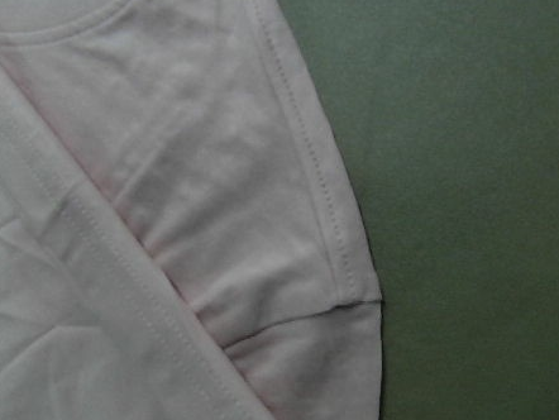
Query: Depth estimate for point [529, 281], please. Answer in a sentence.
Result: Point [529, 281] lies at roughly 6.3 inches from the camera.
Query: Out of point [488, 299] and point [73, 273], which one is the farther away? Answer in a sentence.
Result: In terms of distance to the camera, between point [488, 299] and point [73, 273] the larger belongs to point [73, 273].
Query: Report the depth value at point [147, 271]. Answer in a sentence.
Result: The depth of point [147, 271] is 7.2 inches.
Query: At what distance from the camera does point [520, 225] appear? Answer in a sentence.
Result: From the lens, point [520, 225] is about 6.4 inches away.
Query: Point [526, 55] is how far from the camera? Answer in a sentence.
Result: In this image, the depth of point [526, 55] is roughly 6.4 inches.
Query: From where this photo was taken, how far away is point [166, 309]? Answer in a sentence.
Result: The estimated depth of point [166, 309] from the camera is 7.1 inches.
